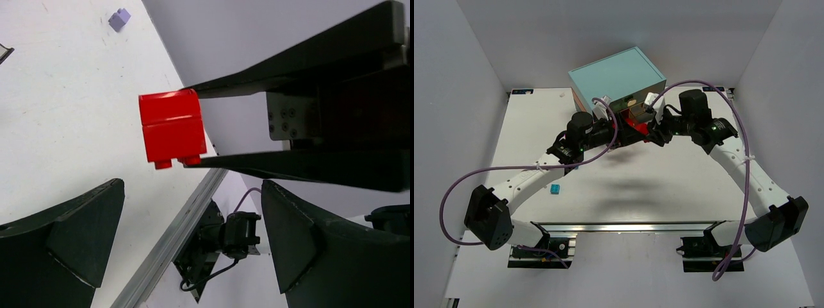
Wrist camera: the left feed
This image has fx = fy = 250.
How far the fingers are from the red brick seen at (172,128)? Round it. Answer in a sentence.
The gap from the gripper tips to the red brick seen at (172,128) is around 4 centimetres.
